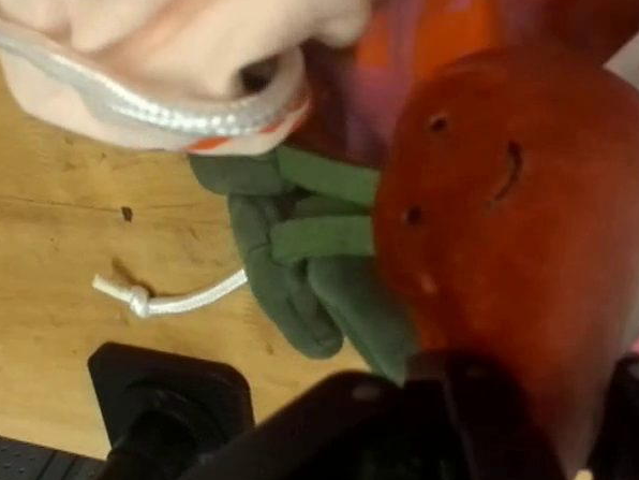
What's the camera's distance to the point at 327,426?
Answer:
Its depth is about 11.2 cm.
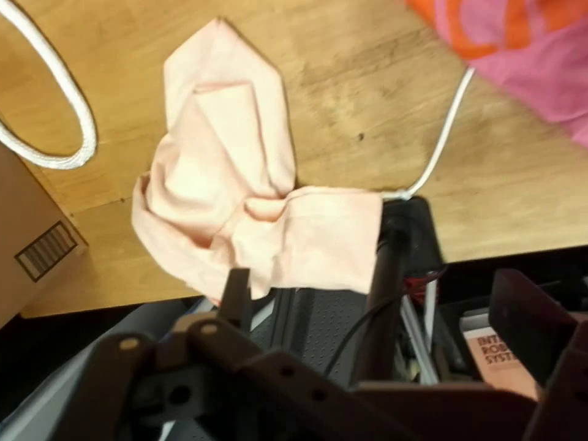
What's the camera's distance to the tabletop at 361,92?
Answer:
Its depth is about 38.3 cm.
